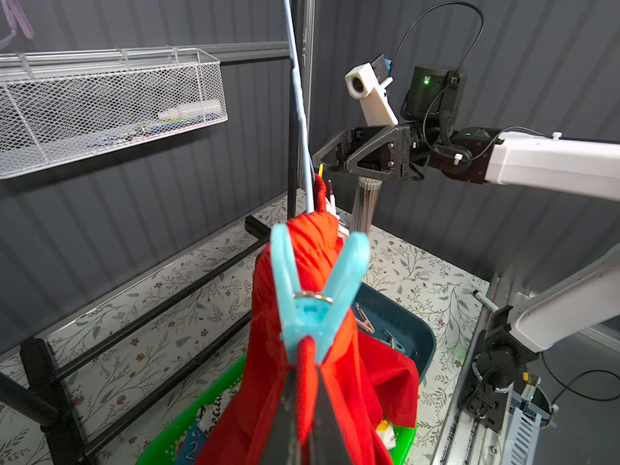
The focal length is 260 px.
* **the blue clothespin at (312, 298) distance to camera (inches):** 3
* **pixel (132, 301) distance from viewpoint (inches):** 24
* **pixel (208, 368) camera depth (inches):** 20
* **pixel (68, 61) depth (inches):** 17
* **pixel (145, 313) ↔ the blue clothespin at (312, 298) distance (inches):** 24
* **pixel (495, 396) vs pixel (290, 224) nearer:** pixel (290, 224)
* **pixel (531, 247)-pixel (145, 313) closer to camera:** pixel (145, 313)
